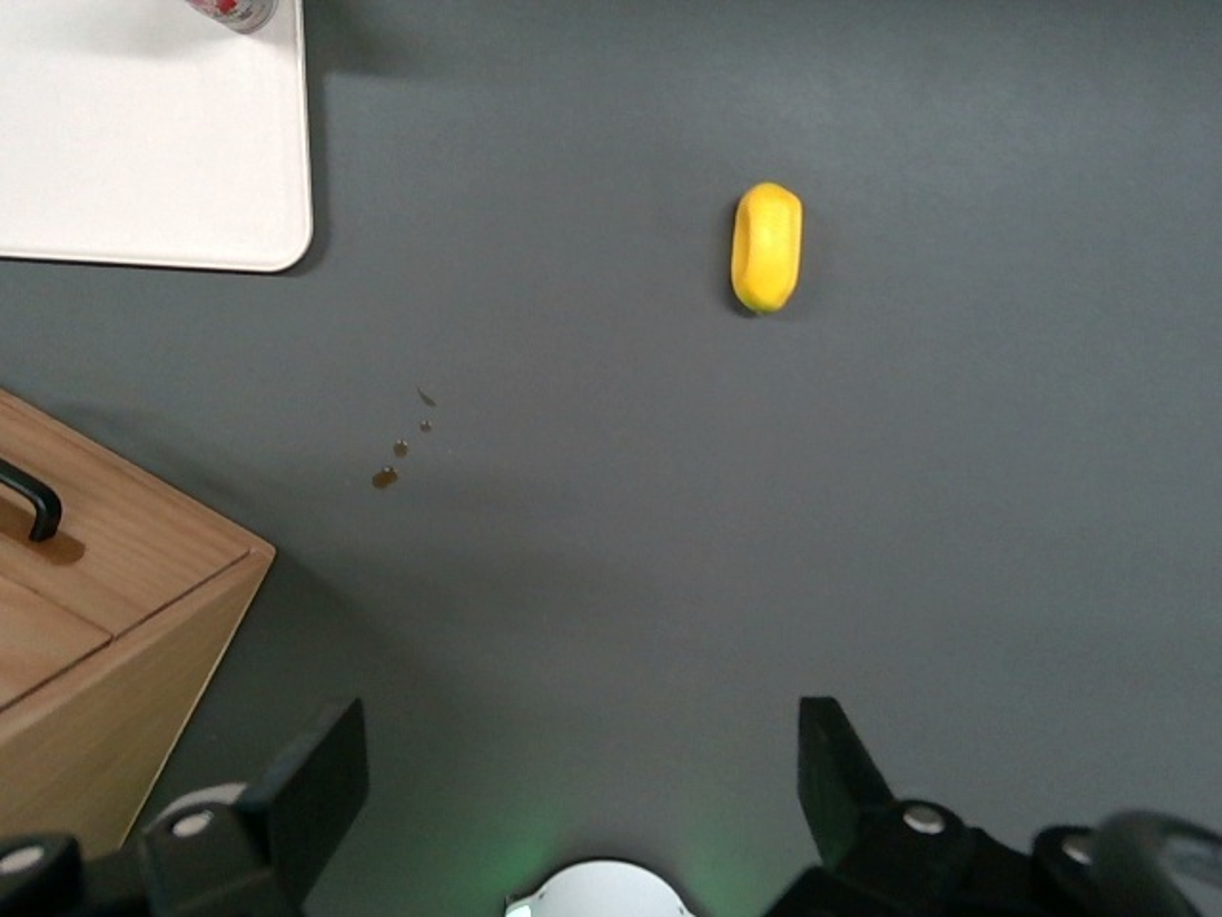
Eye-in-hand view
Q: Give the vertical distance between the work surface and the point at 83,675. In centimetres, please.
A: ~20.5 centimeters
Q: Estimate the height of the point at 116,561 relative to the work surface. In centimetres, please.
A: ~11.2 centimeters
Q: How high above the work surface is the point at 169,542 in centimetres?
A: ~6.6 centimeters
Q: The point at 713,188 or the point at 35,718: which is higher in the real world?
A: the point at 35,718
